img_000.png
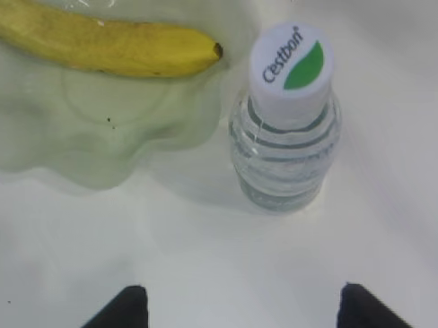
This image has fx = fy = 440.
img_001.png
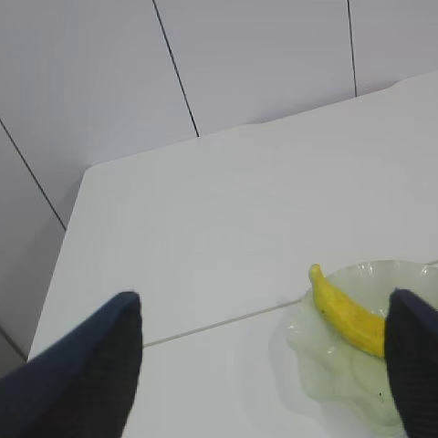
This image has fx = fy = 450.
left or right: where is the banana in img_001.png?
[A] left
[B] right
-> [B] right
